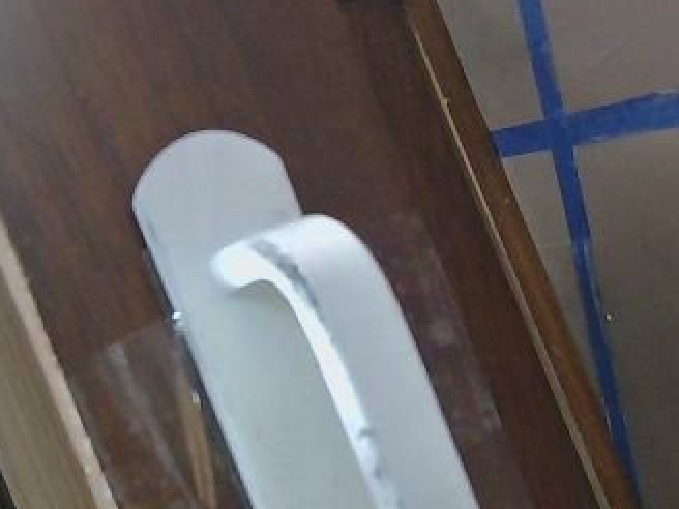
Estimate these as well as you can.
(1) Is pixel 489,13 less than 20cm from the camera?
Solution: nope
(2) Is pixel 253,383 less than 9cm from the camera?
Solution: nope
(3) Is pixel 83,381 less than 10cm from the camera?
Solution: nope
(4) Is pixel 239,176 less than 40cm from the camera?
Solution: yep
(5) Is pixel 462,307 less than 20cm from the camera?
Solution: nope
(6) Is pixel 549,363 less than 80cm from the camera?
Solution: yep
(7) How far is pixel 410,224 from where the picture was taken?
Solution: Maybe 19.5cm.
(8) Could you work out the distance between pixel 549,363 and pixel 253,383?
Solution: That's roughly 18.3cm.
